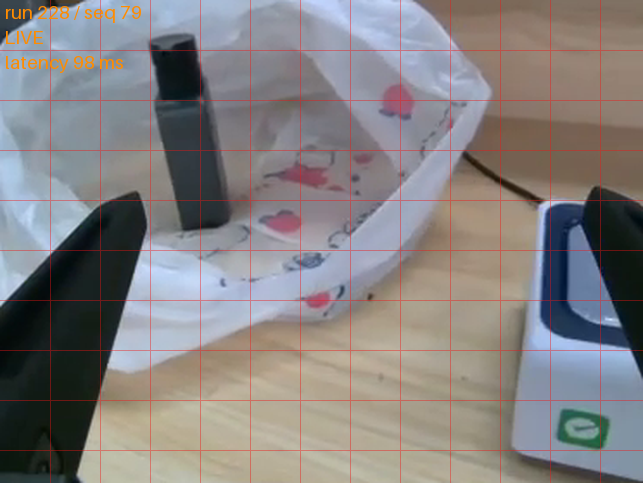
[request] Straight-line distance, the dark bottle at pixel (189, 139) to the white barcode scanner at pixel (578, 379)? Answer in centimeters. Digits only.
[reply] 28.0
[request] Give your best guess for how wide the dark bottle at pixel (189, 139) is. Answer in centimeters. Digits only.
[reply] 3.6
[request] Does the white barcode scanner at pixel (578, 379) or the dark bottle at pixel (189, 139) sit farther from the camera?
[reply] dark bottle
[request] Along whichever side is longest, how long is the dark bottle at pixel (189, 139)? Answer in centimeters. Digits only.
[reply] 13.4
